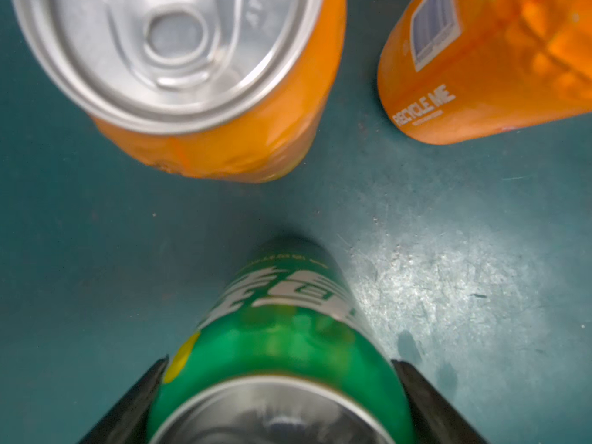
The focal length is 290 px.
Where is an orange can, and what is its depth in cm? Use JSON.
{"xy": [193, 50], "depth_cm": 5.0}
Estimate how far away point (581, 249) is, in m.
0.159
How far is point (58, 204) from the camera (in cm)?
17.0
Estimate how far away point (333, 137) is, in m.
0.160
